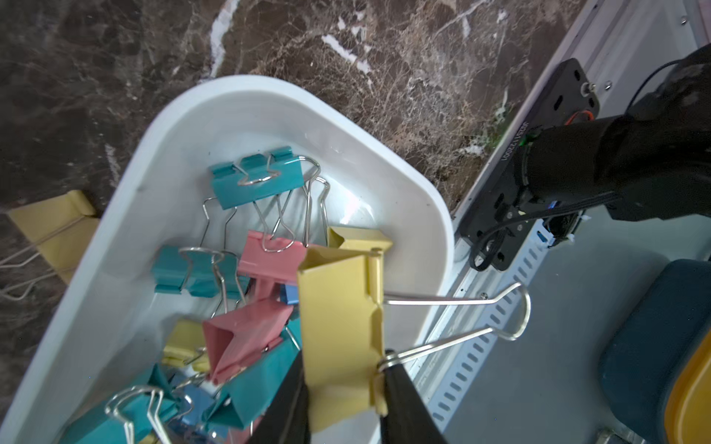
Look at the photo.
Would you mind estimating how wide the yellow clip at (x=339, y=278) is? 2.5 centimetres
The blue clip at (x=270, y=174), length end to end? 4.9 centimetres
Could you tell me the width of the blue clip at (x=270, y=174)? 2.6 centimetres
